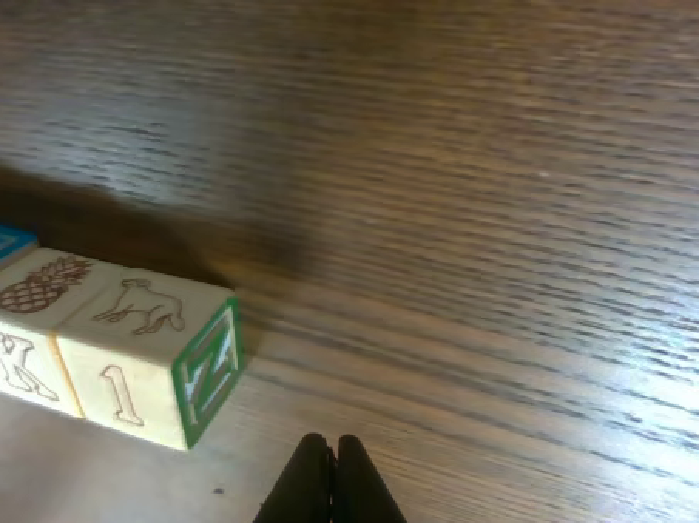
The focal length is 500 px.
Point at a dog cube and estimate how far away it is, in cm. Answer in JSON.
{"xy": [150, 341], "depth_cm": 10.8}
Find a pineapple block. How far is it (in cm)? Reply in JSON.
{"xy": [13, 310], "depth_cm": 11.4}
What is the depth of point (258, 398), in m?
0.14
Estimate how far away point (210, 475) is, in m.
0.18
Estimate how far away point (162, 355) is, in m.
0.10
